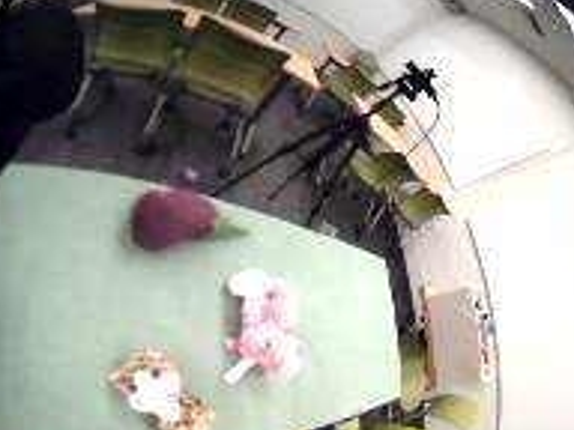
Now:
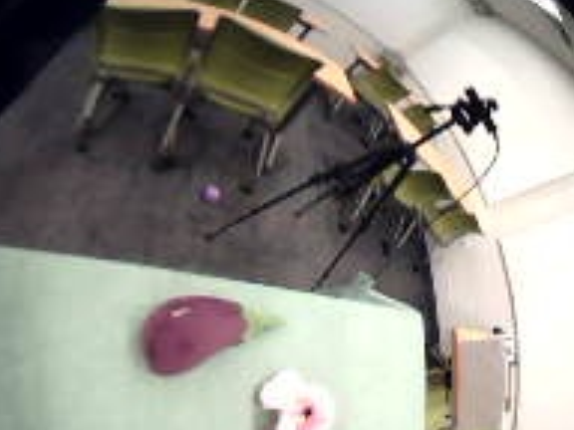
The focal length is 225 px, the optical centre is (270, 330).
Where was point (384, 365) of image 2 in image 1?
[348, 293]
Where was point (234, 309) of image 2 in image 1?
[207, 201]
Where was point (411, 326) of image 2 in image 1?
[373, 268]
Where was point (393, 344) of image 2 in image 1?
[355, 277]
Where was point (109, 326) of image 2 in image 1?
[106, 219]
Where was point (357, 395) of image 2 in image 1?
[323, 312]
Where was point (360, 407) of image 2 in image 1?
[328, 324]
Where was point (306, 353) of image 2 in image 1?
[271, 263]
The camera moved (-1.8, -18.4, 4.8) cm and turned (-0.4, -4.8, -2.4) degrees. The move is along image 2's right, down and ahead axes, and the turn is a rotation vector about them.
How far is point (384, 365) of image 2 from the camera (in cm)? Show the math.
Same point in image 1: (348, 293)
Lens distortion: too large to triangulate
Estimated depth ≈ 52.3 cm
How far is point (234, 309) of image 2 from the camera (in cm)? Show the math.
Same point in image 1: (207, 201)
Lens distortion: too large to triangulate
Estimated depth ≈ 29.8 cm
